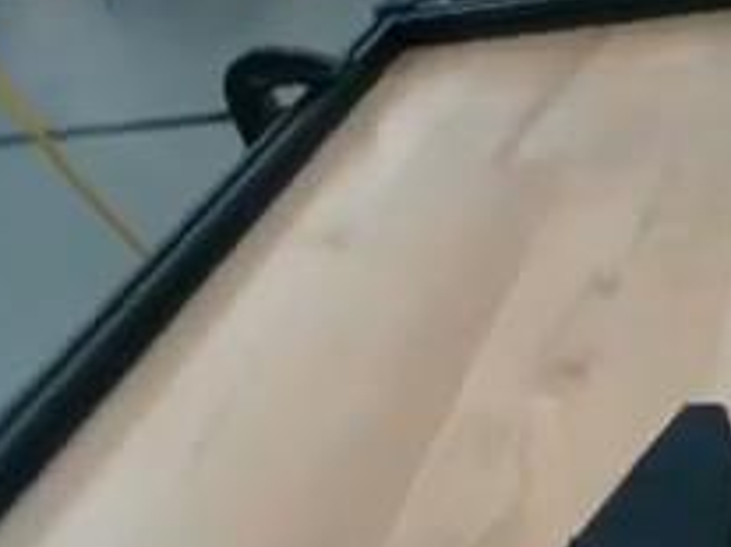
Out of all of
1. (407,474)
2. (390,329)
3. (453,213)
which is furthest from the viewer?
(453,213)

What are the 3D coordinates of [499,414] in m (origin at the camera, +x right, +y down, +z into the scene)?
(0.049, 0.051, 0.416)

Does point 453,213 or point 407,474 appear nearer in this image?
point 407,474

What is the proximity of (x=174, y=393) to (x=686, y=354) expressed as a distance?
0.715 ft

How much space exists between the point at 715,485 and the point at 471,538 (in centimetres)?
29.6

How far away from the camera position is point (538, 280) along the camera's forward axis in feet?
1.57

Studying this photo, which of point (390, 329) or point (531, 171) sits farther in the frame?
point (531, 171)

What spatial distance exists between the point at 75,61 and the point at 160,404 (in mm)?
3650

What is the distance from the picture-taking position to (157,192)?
2.92 meters

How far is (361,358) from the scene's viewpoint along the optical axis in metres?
0.48

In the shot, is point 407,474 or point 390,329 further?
point 390,329

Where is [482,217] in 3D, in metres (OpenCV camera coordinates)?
(0.056, -0.026, 0.540)

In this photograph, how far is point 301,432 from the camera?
45.2 centimetres

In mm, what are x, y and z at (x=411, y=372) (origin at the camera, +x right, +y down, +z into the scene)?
(19, 39, 459)

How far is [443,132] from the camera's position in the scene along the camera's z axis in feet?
2.08

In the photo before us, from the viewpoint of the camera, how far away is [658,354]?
0.41 meters

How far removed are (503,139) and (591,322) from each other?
0.18 m

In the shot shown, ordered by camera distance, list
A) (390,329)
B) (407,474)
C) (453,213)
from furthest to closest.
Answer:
(453,213) > (390,329) > (407,474)

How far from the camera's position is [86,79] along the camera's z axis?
3759mm

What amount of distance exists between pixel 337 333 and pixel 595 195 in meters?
0.13

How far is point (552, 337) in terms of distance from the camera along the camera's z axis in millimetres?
443

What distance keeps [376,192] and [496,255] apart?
0.357ft

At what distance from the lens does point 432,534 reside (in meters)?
0.38
